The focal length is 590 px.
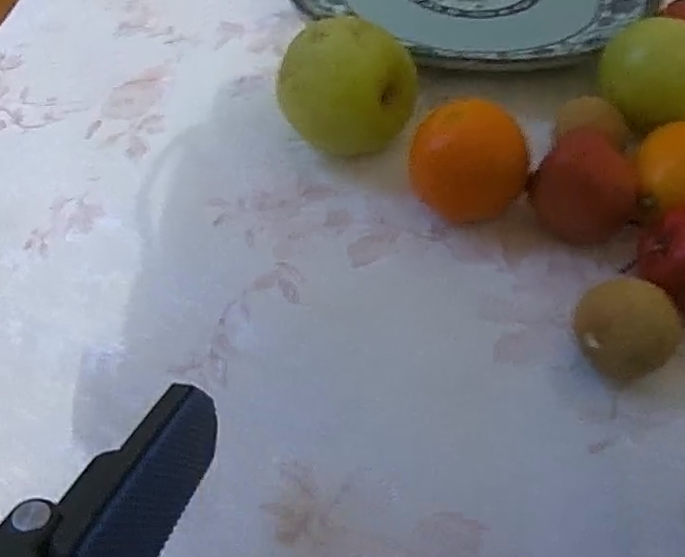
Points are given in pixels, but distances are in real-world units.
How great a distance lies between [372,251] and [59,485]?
0.12m

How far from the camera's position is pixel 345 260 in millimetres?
172

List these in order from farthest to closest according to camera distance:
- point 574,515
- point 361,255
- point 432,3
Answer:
1. point 432,3
2. point 361,255
3. point 574,515

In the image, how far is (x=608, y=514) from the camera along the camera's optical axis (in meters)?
0.12

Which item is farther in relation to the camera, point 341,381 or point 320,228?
point 320,228

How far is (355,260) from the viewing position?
171mm

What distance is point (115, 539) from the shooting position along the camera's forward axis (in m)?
0.08

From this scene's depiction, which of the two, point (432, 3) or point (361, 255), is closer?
point (361, 255)

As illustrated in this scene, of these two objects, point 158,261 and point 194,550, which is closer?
point 194,550

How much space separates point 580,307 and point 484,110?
62 millimetres

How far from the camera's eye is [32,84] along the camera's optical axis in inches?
9.59

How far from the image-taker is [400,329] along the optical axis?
0.518ft

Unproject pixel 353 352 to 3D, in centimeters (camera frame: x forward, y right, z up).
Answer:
(15.6, 0.3, -2.0)

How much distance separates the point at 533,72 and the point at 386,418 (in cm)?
14.6

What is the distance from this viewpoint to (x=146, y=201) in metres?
0.19

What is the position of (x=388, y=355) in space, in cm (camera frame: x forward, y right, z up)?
(15.5, 1.2, -2.0)

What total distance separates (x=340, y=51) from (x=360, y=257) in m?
0.06

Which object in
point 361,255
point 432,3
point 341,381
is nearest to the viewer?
point 341,381

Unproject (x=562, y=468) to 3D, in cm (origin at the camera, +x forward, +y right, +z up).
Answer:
(13.2, 5.2, -4.8)

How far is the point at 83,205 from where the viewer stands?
196mm

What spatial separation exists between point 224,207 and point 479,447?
108 mm

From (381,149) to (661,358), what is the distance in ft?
0.37

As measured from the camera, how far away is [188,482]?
0.11 metres
